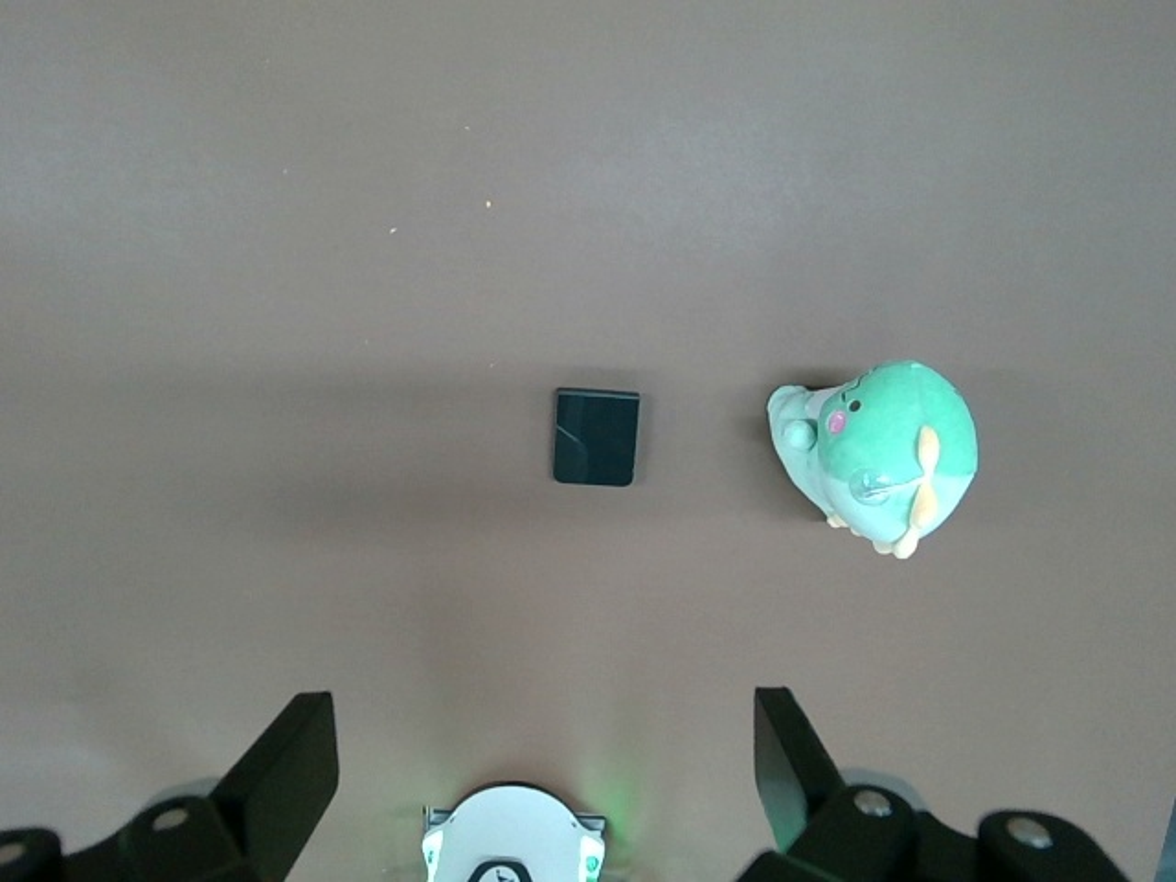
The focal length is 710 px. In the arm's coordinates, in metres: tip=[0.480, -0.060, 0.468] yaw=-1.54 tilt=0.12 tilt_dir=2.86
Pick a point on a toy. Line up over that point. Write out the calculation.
Toy: pixel (879, 449)
Spot straight below the gripper: (594, 389)
Offset right in the image ≈ 0.188 m
Offset up in the image ≈ -0.015 m
Image right, in the arm's axes = (cos(yaw), sin(yaw)) = (cos(-1.54), sin(-1.54)) = (0.031, -1.000)
Image up, in the arm's axes = (-sin(yaw), cos(yaw)) = (1.000, 0.031)
Move = offset right · image right + offset up · image up = 0.188 · (0.031, -1.000) + (-0.015) · (1.000, 0.031) = (-0.009, -0.188) m
Target = tip + move = (0.480, -0.060) + (-0.009, -0.188) = (0.471, -0.248) m
Length of the move = √((-0.009)² + (-0.188)²) = 0.188 m
Lined up before moving (within 0.02 m)? 0.188 ≥ 0.02, so no
